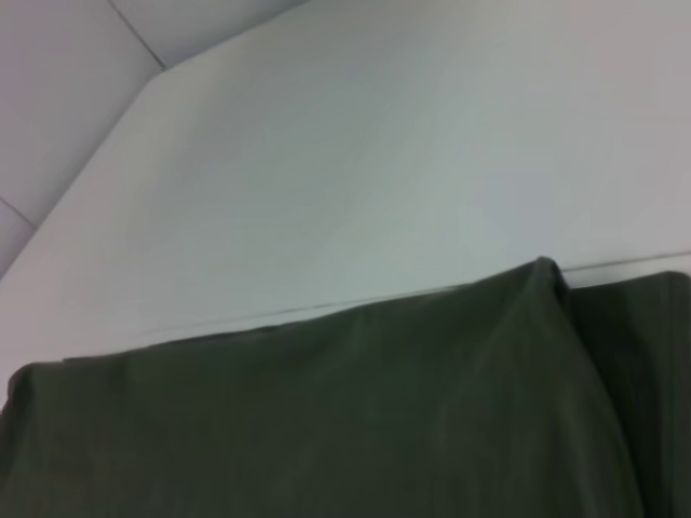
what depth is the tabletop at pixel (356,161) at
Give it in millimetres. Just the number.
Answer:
573
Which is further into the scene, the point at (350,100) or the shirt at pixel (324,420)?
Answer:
point at (350,100)
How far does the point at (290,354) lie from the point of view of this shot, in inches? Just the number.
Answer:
17.5
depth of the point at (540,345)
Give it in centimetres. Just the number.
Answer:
31.7
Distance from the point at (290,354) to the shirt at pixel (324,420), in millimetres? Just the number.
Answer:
70
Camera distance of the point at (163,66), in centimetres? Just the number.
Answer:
114.7
